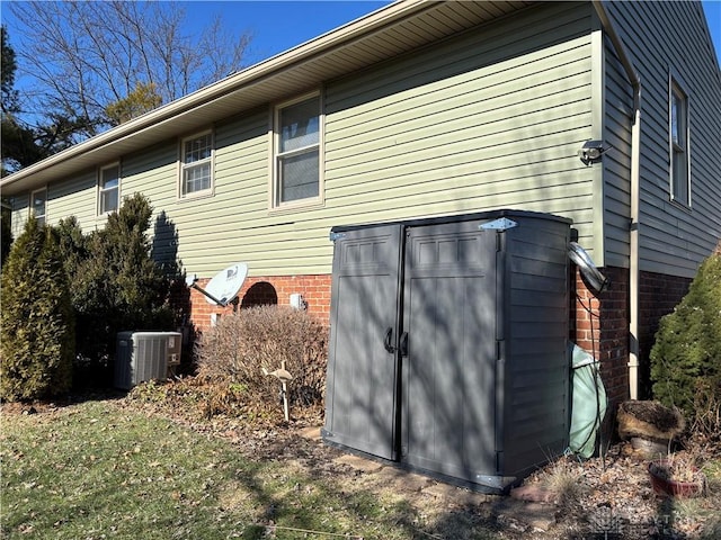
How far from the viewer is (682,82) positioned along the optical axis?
24.5ft

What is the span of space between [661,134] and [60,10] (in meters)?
23.2

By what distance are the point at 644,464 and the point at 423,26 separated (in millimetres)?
4801

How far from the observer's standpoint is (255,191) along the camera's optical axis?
27.7 feet

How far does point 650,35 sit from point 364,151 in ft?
12.0

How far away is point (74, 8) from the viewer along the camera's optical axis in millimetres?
21812

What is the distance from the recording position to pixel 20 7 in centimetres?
2061

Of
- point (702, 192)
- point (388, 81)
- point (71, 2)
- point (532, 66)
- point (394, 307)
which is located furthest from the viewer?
point (71, 2)

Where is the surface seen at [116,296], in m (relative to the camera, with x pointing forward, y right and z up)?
(8.70, -3.90, -0.42)

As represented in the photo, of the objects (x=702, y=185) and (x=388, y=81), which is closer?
(x=388, y=81)

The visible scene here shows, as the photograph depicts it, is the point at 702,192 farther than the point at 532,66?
Yes

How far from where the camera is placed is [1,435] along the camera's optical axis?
5594mm

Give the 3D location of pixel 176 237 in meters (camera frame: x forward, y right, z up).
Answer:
(9.93, -3.36, 0.59)

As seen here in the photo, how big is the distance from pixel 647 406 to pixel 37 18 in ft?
82.1

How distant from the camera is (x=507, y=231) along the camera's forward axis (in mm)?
4043

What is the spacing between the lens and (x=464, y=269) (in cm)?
420

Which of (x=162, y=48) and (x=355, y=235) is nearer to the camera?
(x=355, y=235)

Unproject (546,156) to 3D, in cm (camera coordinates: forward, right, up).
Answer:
(525, 180, 109)

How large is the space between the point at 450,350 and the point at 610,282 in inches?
65.8

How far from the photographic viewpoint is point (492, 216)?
13.4 feet

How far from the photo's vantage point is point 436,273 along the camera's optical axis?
438 centimetres

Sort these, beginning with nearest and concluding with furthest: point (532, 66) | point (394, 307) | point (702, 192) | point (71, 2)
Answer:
point (394, 307)
point (532, 66)
point (702, 192)
point (71, 2)

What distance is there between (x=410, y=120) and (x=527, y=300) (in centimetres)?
315
